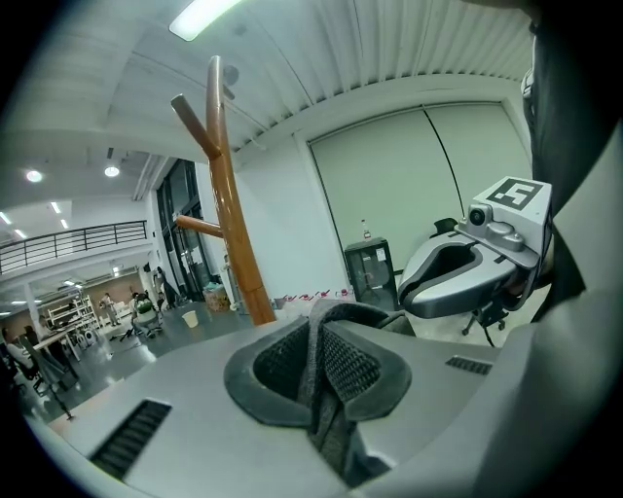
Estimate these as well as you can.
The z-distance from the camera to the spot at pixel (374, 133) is 160.7 centimetres.
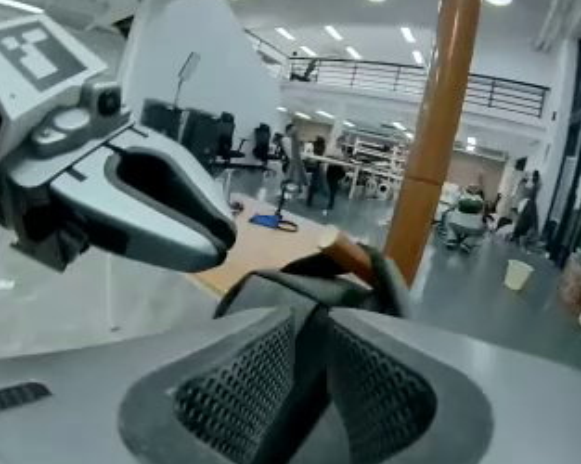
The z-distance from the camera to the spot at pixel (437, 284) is 247.2 centimetres.
